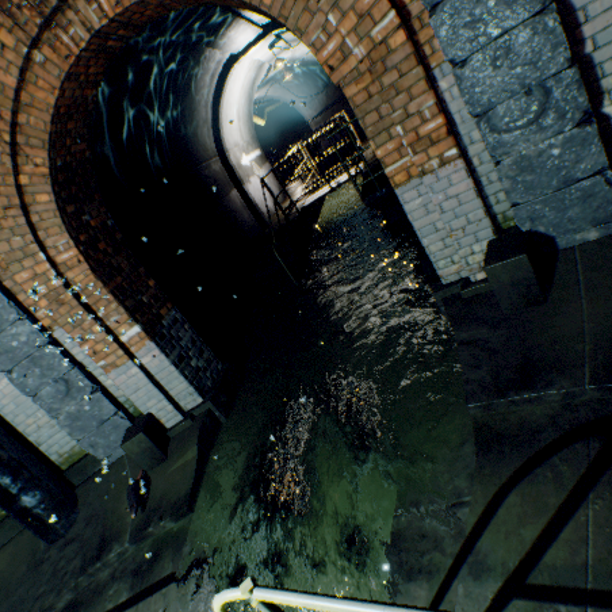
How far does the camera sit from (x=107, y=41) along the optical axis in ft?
14.2

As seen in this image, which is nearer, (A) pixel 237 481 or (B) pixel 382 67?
(B) pixel 382 67

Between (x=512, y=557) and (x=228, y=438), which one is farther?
(x=228, y=438)

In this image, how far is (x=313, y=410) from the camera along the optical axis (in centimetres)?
497

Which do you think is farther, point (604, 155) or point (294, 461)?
point (294, 461)

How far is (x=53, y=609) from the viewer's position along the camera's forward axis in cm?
407

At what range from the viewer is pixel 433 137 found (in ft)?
12.0

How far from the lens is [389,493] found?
3335 mm

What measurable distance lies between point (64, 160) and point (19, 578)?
4753 millimetres

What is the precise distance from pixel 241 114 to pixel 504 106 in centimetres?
1257

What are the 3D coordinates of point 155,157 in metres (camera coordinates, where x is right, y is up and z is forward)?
(-2.85, 2.74, 8.32)

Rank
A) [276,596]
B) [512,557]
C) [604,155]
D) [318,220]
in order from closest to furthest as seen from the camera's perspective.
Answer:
[276,596]
[512,557]
[604,155]
[318,220]

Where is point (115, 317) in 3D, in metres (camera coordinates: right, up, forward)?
(-2.26, -0.16, 5.06)

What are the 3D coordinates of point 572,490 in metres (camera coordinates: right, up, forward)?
(1.48, -1.04, 2.40)

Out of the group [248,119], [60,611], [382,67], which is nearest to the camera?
[382,67]

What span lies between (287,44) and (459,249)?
12.8m

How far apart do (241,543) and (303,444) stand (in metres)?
1.22

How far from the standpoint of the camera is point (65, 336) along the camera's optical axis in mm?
4992

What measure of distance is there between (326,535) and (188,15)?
7248 mm

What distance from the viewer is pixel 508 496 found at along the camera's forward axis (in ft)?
8.43

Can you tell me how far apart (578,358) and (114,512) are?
16.1 feet

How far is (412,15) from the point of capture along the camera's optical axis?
134 inches

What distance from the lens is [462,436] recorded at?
3.18 meters
